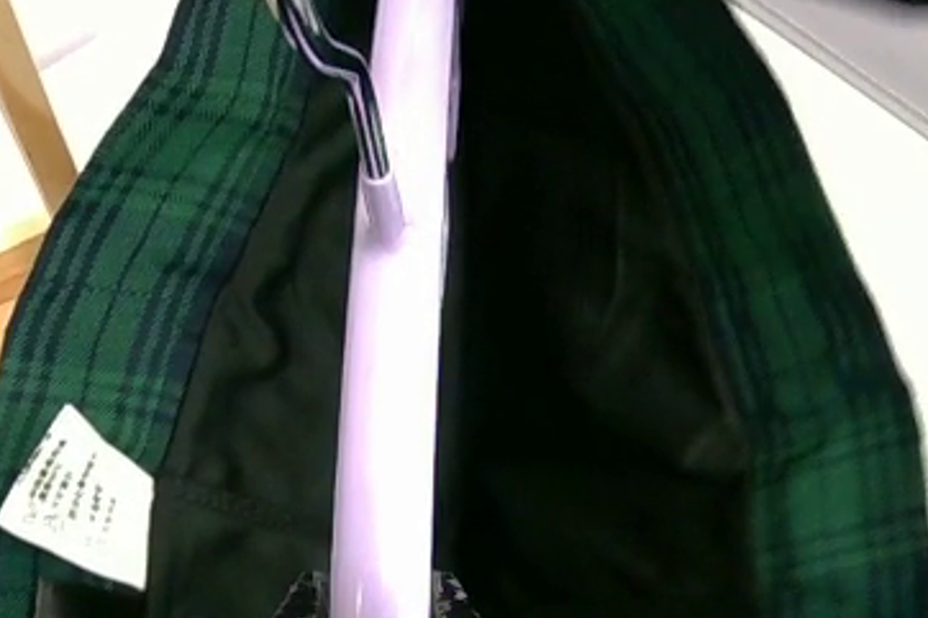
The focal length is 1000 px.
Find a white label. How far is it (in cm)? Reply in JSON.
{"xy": [78, 503], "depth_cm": 21.4}
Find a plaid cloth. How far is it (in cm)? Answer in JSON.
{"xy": [144, 242], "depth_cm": 22.0}
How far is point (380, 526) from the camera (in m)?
0.121
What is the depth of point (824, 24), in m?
0.812
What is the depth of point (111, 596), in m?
0.213
